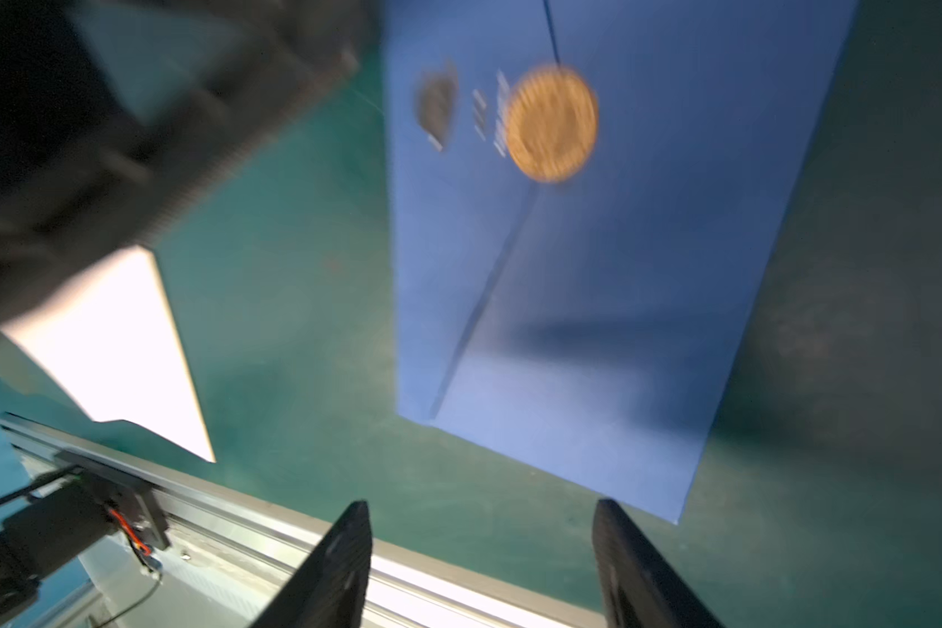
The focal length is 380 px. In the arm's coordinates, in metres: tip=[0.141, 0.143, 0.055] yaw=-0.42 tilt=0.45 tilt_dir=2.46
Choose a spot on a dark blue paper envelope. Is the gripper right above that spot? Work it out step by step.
Dark blue paper envelope: at (576, 377)
Where the gripper would land: (535, 417)
Gap right in the picture ≈ 0.014 m
Gap up in the picture ≈ 0.018 m
Picture right, in the arm's axes = (cos(yaw), sin(yaw)) = (cos(-0.42), sin(-0.42)) = (0.913, -0.408)
Picture up, in the arm's axes = (-sin(yaw), cos(yaw)) = (0.408, 0.913)
Move = gap right × picture right + gap up × picture up = 0.014 × (0.913, -0.408) + 0.018 × (0.408, 0.913) = (0.020, 0.011) m
New position = tip + move = (0.141, 0.143) + (0.020, 0.011) = (0.161, 0.154) m
Length of the move = √(0.020² + 0.011²) = 0.023 m
Lined up (within 0.02 m)? 0.023 ≥ 0.02, so no
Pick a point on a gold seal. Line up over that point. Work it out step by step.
Gold seal: at (550, 115)
Where the gripper would land: (535, 417)
Gap right in the picture ≈ 0.000 m
Gap up in the picture ≈ 0.092 m
Picture right, in the arm's axes = (cos(yaw), sin(yaw)) = (cos(-0.42), sin(-0.42)) = (0.913, -0.408)
Picture up, in the arm's axes = (-sin(yaw), cos(yaw)) = (0.408, 0.913)
Move = gap right × picture right + gap up × picture up = 0.000 × (0.913, -0.408) + 0.092 × (0.408, 0.913) = (0.038, 0.084) m
New position = tip + move = (0.141, 0.143) + (0.038, 0.084) = (0.179, 0.227) m
Length of the move = √(0.038² + 0.084²) = 0.092 m
Lined up to begin with (within 0.02 m)? 0.092 ≥ 0.02, so no
